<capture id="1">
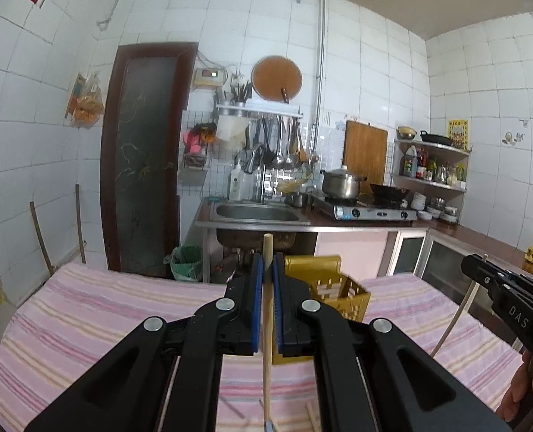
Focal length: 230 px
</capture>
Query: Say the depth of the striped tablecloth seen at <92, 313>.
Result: 0.33 meters.
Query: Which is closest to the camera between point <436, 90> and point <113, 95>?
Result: Point <113, 95>.
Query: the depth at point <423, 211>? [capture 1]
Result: 1.80 meters.
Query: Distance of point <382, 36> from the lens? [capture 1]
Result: 1.49 meters.
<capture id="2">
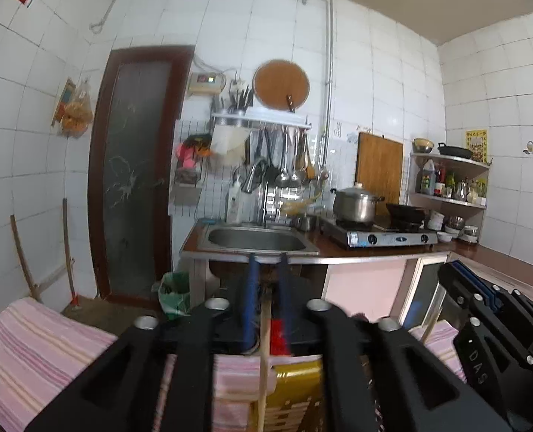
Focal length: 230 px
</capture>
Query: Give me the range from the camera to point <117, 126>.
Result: 1.21 meters.
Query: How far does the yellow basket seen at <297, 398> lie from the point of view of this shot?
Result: 0.16 meters.
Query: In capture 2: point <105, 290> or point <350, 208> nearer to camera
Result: Point <350, 208>.
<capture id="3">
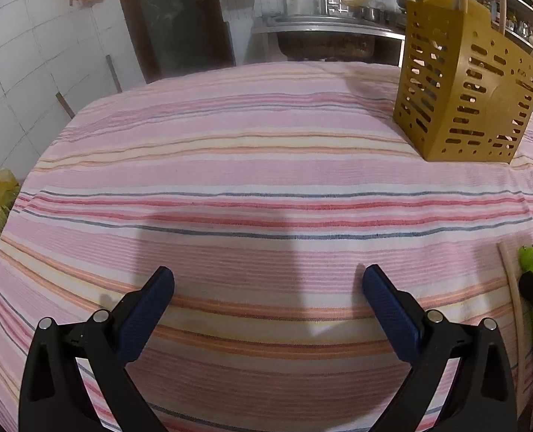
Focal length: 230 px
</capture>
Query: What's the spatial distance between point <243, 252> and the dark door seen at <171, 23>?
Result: 1.59 meters.
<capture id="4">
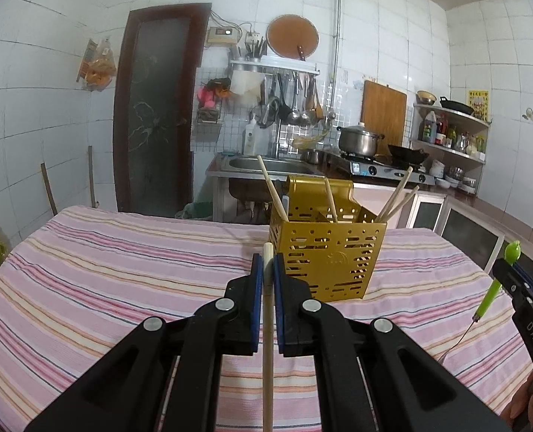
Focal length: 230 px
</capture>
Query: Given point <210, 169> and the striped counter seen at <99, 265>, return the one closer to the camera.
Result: The striped counter seen at <99, 265>.
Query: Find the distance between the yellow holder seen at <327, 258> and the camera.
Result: 0.29 meters.
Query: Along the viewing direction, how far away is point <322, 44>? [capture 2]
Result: 1.30 meters.
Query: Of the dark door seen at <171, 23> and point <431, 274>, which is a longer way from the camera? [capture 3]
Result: The dark door seen at <171, 23>.
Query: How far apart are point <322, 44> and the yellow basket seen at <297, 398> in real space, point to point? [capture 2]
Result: 1.86 meters.
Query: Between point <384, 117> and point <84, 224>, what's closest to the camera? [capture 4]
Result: Point <84, 224>.
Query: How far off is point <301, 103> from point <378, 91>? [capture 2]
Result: 0.68 meters.
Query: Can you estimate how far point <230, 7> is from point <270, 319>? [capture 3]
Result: 1.51 meters.
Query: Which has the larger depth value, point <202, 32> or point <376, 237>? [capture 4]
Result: Point <202, 32>.
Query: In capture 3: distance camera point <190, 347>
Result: 0.10 meters.
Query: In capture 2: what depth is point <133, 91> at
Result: 1.18 meters.
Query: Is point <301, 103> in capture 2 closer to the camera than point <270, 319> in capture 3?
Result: No.
